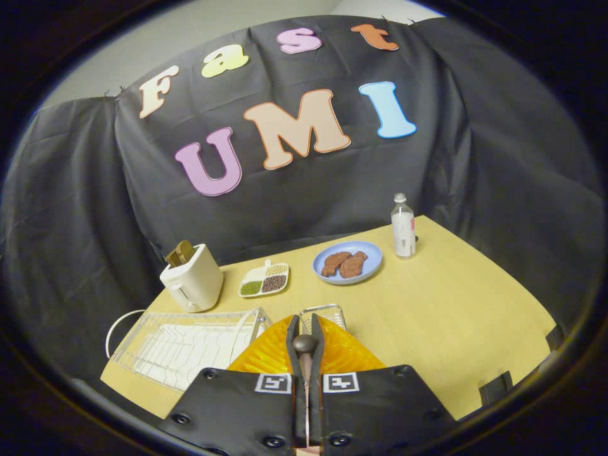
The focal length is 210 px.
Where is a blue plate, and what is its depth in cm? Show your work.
Location: (351, 246)
Endpoints: (315, 271), (381, 254)
Apparent span = sqrt((381 - 315)^2 + (271 - 254)^2) = 68 px
Real span ≈ 20.4 cm
Depth = focal length * real span / apparent span = 210 * 20.4 / 68 = 63.0 cm
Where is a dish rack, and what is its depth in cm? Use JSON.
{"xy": [190, 342], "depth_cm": 41.0}
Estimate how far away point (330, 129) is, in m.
0.731
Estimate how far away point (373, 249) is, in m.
0.601
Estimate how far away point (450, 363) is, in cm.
21.4
